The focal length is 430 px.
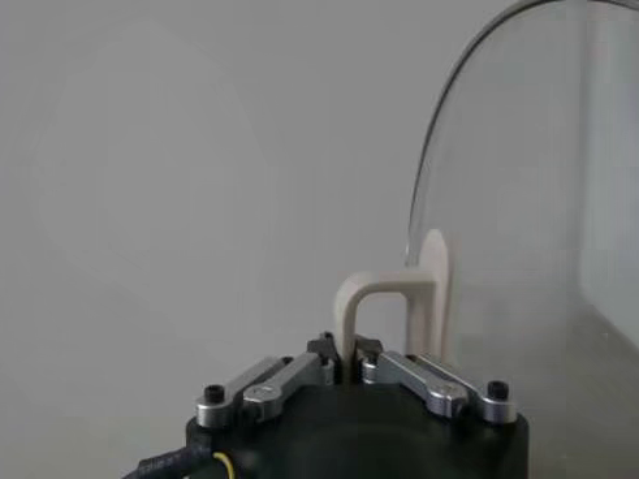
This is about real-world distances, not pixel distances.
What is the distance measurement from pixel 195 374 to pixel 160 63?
0.484 metres

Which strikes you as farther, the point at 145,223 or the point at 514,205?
the point at 145,223

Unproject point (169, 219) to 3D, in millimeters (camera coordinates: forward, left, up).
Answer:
(632, 221, 30)

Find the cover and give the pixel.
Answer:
(604, 223)

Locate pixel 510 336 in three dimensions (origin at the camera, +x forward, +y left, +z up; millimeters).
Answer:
(611, -275, -140)

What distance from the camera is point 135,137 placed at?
597mm

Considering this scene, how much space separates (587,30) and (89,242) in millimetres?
729

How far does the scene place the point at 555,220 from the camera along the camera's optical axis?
1.810 ft

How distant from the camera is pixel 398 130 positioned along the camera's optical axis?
1.785 feet

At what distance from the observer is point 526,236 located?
22.46 inches

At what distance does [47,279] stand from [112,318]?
124 millimetres

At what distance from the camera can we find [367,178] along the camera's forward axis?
56.9 centimetres

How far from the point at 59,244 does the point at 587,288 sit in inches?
30.12

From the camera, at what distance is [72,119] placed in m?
0.602

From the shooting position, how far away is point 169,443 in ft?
2.543

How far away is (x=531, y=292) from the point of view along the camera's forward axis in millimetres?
587

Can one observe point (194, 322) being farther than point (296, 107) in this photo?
Yes

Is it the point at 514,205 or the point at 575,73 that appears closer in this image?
the point at 575,73
